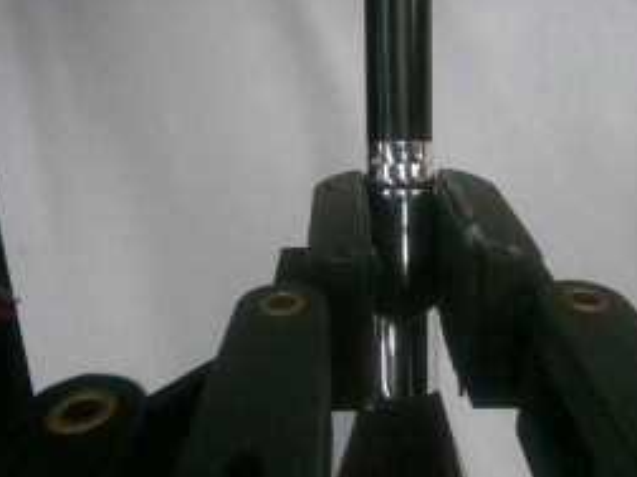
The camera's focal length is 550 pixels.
In terms of distance to the camera, between the spot at pixel <433, 198> and the spot at pixel <125, 341> the larger belongs to the spot at pixel <125, 341>.
The estimated depth of the spot at pixel <152, 49> from the camera is 9.5 in.
Measured from the camera, the spot at pixel <16, 374> is 8.8 in away.
The spot at pixel <428, 447> has a depth from the camera of 3.5 in.
Checking the spot at pixel <271, 84> against the spot at pixel <575, 94>, the one with less depth is the spot at pixel <575, 94>.
